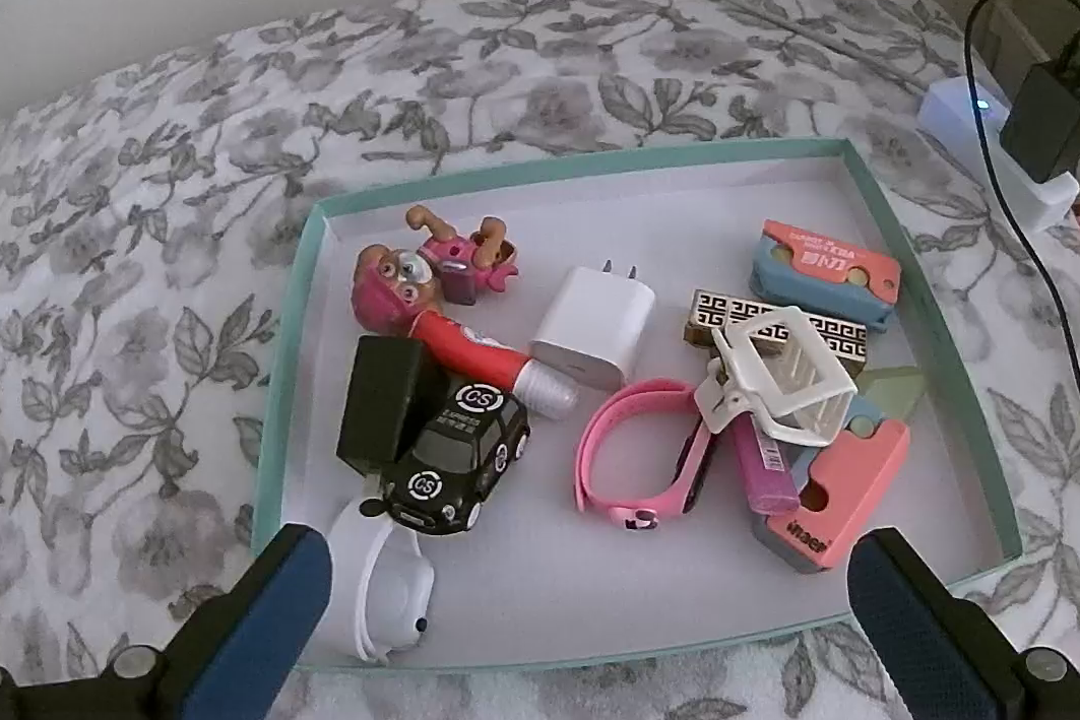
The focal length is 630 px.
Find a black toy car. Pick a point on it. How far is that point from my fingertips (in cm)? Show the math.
Where the fingertips would meet: pixel (590, 519), depth ≈ 12.9 cm
Black toy car: pixel (434, 491), depth ≈ 20.3 cm
Forward = object depth − fingertip depth = 20.3 − 12.9 = 7.4 cm
Right of the fingertips ≈ -5.2 cm
Down from the fingertips ≈ 1.2 cm
Total distance = √(forward² + right² + down²) = √(7.4² + (-5.2)² + 1.2²) = 9.1 cm
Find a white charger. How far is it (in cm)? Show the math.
Location: (592, 325)
Edge pixels: (572, 376), (622, 276)
Size in pixels = √((622 − 572)² + (376 − 276)²) = 112 px
Real size ≈ 4.7 cm
Depth = focal length × real size / size in pixels = 630 × 4.7 / 112 = 26.4 cm
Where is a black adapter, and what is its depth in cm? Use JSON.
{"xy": [1056, 115], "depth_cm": 25.0}
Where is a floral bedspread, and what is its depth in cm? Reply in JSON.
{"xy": [62, 348], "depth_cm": 30.9}
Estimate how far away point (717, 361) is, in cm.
23.4
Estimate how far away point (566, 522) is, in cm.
23.7
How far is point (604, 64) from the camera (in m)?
0.398
